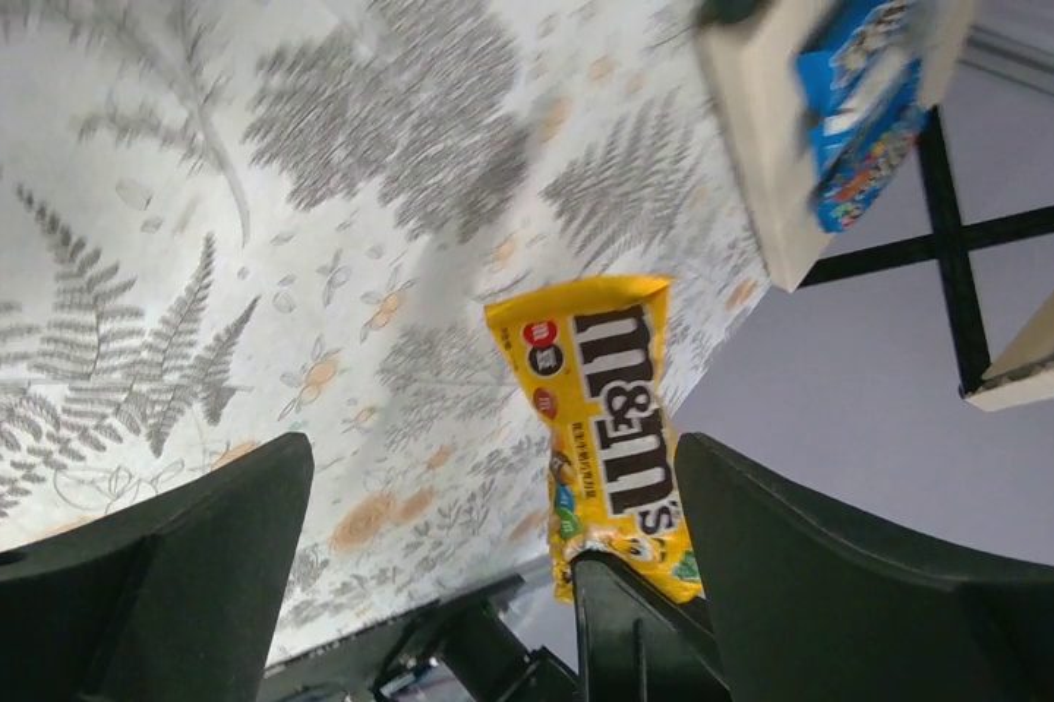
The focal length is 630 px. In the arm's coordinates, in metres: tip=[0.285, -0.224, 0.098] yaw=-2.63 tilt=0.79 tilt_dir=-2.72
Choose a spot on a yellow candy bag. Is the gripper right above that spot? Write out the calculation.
Yellow candy bag: at (577, 329)
Spot straight below the gripper: (286, 250)
Gap right in the picture ~ 0.062 m
Gap up in the picture ~ -0.033 m
Picture right, in the arm's axes = (cos(yaw), sin(yaw)) = (cos(-2.63), sin(-2.63)) = (-0.872, -0.490)
Picture up, in the arm's axes = (-sin(yaw), cos(yaw)) = (0.490, -0.872)
Move = gap right * picture right + gap up * picture up = 0.062 * (-0.872, -0.490) + (-0.033) * (0.490, -0.872) = (-0.070, -0.002) m
Goal = tip + move = (0.285, -0.224) + (-0.070, -0.002) = (0.215, -0.226) m
Length of the move = sqrt((-0.070)**2 + (-0.002)**2) = 0.070 m
Lined up (within 0.02 m)? 0.070 >= 0.02, so no
